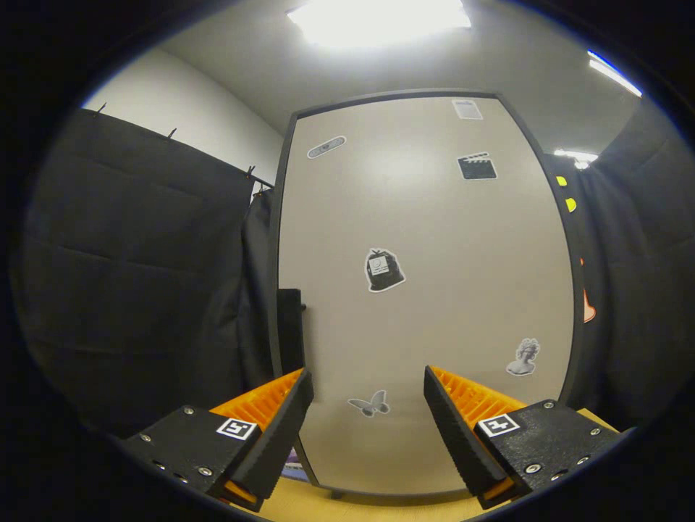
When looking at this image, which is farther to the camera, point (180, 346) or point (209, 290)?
point (209, 290)

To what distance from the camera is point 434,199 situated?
0.246 metres

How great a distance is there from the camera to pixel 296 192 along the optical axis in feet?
0.995

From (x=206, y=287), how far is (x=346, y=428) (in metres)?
0.927

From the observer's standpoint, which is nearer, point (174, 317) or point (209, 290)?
point (174, 317)

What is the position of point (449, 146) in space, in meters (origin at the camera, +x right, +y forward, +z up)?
(0.131, 0.251, 0.175)

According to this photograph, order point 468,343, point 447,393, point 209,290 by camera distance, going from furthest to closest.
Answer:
point 209,290
point 468,343
point 447,393

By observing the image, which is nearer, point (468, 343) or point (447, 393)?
point (447, 393)

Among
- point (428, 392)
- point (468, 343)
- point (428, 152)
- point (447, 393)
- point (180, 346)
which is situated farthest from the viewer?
point (180, 346)

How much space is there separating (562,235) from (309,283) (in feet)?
1.040

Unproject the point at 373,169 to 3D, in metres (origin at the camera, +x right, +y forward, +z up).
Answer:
(0.032, 0.277, 0.135)

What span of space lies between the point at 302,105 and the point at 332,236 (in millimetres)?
2525

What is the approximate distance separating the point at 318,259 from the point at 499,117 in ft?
1.207

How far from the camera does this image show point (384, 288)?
244 millimetres

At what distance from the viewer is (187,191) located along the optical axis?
2.725ft

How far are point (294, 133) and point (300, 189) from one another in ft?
0.482

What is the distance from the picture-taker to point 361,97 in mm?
322

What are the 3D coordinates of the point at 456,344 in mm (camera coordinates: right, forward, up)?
(113, 209, -99)

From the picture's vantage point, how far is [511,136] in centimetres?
22.3

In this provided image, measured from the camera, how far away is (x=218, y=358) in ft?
2.742

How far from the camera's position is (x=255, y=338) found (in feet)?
2.705

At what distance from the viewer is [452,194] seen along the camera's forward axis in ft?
0.785

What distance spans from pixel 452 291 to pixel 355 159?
226 millimetres
